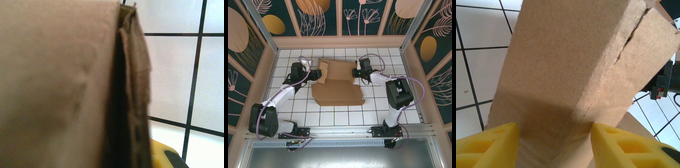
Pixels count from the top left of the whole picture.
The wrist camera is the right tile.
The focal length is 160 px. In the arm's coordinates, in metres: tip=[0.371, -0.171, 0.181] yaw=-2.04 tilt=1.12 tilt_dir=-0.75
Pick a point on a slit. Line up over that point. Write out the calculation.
Slit: at (629, 40)
Where the gripper would land: (555, 130)
Offset right in the image ≈ 0.007 m
Offset up in the image ≈ 0.027 m
Image right, in the arm's axes = (cos(yaw), sin(yaw)) = (cos(-2.04), sin(-2.04)) = (-0.452, -0.892)
Image up, in the arm's axes = (-sin(yaw), cos(yaw)) = (0.892, -0.452)
Move = offset right × image right + offset up × image up = 0.007 × (-0.452, -0.892) + 0.027 × (0.892, -0.452) = (0.021, -0.018) m
Target = tip + move = (0.371, -0.171) + (0.021, -0.018) = (0.392, -0.189) m
Distance to move = √(0.021² + (-0.018)²) = 0.028 m
Lined up to begin with (within 0.02 m)? 0.028 ≥ 0.02, so no
